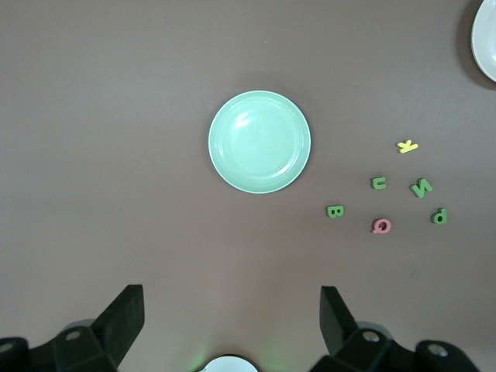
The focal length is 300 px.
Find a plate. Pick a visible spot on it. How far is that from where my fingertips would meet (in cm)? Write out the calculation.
Where the fingertips would meet: at (231, 302), depth ≈ 16.4 cm
Plate: at (259, 136), depth ≈ 60.5 cm
Ahead = object depth - fingertip depth = 60.5 - 16.4 = 44.1 cm
Right of the fingertips ≈ 2.8 cm
Down from the fingertips ≈ -16.9 cm
Distance = √(ahead² + right² + down²) = √(44.1² + 2.8² + (-16.9)²) = 47.3 cm
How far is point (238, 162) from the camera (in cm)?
61.8
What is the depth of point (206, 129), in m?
0.612
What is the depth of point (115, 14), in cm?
57.8
